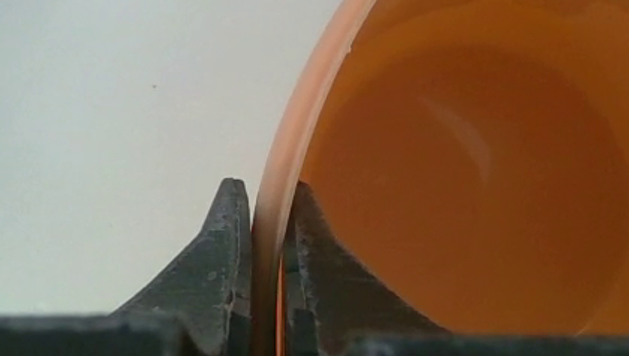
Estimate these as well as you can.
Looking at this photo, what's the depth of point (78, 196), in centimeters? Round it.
34
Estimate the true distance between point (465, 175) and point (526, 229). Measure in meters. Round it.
0.03
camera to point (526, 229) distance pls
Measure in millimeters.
224
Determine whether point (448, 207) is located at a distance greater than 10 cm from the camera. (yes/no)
yes
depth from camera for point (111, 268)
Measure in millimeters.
345
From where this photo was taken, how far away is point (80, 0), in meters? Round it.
0.34
